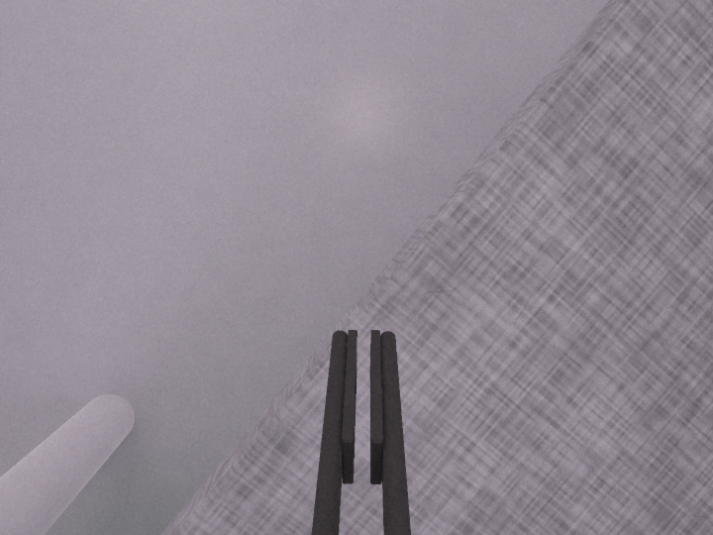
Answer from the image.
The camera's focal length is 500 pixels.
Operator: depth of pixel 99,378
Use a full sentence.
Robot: The depth of pixel 99,378 is 919 millimeters.
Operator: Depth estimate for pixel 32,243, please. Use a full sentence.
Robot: The depth of pixel 32,243 is 885 millimeters.
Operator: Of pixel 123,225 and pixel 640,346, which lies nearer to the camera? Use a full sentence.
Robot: Out of pixel 123,225 and pixel 640,346, closest to the camera is pixel 640,346.
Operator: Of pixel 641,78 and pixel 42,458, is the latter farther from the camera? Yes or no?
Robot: yes
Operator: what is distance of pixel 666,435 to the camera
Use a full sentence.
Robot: From the lens, pixel 666,435 is about 231 millimeters away.
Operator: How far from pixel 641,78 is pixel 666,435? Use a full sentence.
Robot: From pixel 666,435 to pixel 641,78 it is 159 millimeters.
